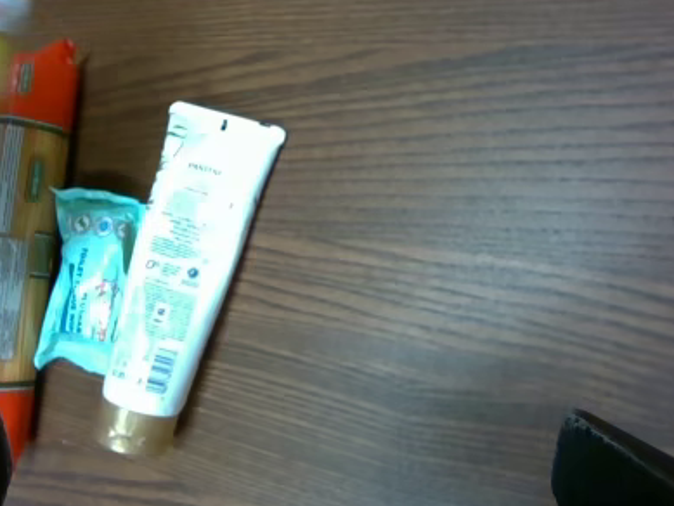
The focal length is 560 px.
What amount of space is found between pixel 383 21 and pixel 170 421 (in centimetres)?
27.5

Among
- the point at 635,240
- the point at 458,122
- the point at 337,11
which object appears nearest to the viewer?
the point at 635,240

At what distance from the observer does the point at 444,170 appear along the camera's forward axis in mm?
326

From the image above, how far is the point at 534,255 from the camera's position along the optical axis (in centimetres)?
30.9

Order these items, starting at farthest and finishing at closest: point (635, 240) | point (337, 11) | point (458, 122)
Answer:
point (337, 11), point (458, 122), point (635, 240)

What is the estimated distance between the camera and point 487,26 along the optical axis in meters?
0.328

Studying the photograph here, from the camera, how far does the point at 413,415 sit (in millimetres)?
317

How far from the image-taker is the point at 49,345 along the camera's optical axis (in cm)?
36.5

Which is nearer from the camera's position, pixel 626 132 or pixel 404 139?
pixel 626 132

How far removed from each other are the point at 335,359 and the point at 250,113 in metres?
0.167

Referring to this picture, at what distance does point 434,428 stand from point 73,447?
246mm

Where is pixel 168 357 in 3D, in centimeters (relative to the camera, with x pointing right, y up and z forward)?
(-9.8, -6.1, 32.1)

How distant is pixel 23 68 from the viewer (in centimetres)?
36.8

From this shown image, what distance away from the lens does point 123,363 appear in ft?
1.040

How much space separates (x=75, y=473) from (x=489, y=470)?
0.270 m

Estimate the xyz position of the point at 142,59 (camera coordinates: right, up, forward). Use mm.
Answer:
(-142, 141, 394)

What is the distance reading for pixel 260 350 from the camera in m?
0.346

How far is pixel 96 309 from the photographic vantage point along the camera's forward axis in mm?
347

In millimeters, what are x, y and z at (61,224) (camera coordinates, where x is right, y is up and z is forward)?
(-188, 19, 366)

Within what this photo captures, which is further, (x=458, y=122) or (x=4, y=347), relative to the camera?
(x=4, y=347)

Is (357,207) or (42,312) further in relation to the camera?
(42,312)

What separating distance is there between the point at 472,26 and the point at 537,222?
0.394ft

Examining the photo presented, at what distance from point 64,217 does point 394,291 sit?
0.737 feet
